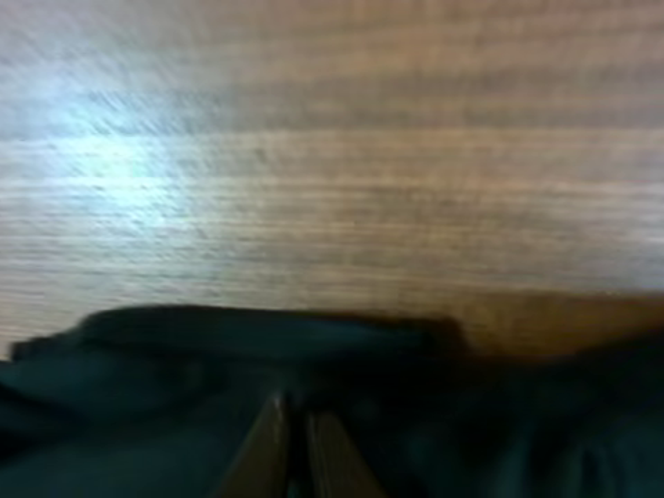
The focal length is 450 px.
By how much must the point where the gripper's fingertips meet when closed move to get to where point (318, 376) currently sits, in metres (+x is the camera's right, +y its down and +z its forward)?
(0.002, 0.004, 0.041)

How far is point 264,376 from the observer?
13.8cm

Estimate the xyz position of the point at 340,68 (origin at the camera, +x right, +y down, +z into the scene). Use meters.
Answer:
(0.002, -0.049, 0.122)

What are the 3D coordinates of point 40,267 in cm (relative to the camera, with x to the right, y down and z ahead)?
(-10.4, 0.7, 15.3)

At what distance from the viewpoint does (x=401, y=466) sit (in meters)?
0.13

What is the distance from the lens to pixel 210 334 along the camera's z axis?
0.14 m

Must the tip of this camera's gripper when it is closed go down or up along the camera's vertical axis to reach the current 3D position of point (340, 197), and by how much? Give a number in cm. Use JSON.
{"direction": "up", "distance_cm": 4.9}

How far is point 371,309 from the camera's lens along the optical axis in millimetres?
132

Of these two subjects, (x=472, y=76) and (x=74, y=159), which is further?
(x=74, y=159)

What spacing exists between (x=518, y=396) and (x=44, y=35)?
0.18 metres

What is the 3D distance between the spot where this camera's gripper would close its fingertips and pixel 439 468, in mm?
54

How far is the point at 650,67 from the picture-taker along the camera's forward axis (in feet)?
0.36

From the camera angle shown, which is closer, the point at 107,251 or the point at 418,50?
the point at 418,50

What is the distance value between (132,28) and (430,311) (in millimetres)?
122

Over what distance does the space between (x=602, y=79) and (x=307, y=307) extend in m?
0.10

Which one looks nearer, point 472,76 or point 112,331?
point 472,76

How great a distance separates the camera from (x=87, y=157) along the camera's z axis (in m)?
0.14

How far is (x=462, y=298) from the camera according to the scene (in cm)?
12.7

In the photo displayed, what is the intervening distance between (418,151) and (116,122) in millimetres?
93

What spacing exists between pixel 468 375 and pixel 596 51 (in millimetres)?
89

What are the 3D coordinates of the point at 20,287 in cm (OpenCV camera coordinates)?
(-11.4, 1.4, 15.6)

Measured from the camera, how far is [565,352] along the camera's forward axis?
4.89 inches

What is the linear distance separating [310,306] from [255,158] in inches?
1.85

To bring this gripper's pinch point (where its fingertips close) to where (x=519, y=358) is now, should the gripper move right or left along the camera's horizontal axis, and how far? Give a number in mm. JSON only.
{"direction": "right", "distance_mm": 58}

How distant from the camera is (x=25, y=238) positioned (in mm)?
152
